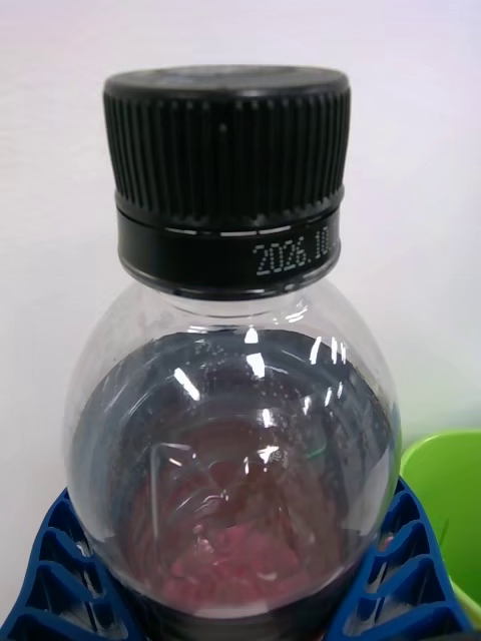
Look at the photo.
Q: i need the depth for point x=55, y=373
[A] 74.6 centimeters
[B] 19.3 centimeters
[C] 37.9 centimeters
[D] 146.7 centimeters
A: B
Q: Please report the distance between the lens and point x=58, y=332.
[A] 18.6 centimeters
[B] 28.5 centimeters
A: A
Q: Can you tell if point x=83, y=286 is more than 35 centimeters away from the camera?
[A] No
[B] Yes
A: A
